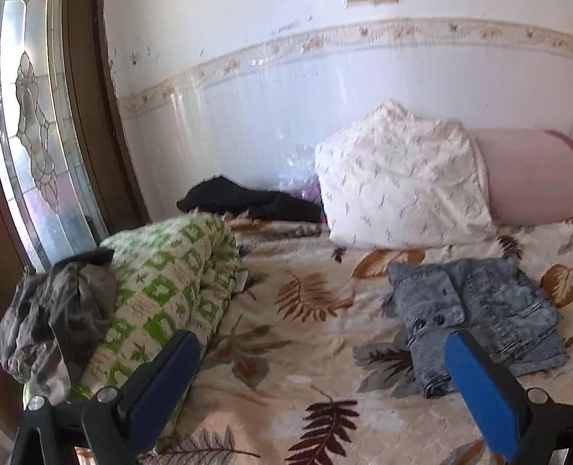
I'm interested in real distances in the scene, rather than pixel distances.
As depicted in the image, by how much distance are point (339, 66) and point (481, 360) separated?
0.966m

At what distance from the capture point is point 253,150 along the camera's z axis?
41.27 inches

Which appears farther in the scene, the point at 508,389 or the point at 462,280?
the point at 462,280

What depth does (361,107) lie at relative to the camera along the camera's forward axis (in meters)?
0.880

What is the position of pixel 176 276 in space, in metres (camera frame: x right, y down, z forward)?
(-0.155, 0.060, 0.389)

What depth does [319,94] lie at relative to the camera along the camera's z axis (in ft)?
2.945

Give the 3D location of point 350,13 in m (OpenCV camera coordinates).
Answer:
(0.181, -0.718, 0.749)

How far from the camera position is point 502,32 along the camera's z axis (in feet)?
1.988

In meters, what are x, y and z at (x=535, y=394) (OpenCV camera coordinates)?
(0.070, 0.046, 0.052)

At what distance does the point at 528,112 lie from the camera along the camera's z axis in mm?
693

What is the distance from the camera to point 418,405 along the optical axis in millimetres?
271

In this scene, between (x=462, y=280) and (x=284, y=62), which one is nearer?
(x=462, y=280)

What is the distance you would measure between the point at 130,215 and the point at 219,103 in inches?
23.10

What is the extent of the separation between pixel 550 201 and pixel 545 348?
0.515m

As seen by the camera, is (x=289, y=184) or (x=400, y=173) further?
(x=289, y=184)

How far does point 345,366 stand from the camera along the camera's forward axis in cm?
36.0

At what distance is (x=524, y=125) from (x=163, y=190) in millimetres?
1467

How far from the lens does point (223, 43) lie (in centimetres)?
89.7

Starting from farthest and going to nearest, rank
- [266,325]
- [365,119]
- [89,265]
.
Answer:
[365,119] > [266,325] > [89,265]

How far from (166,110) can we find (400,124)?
2.984 ft

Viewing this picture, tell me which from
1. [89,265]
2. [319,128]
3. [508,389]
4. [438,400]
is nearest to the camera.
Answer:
[508,389]

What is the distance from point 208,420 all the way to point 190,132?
3.415 feet

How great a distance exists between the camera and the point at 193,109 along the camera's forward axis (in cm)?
103.7
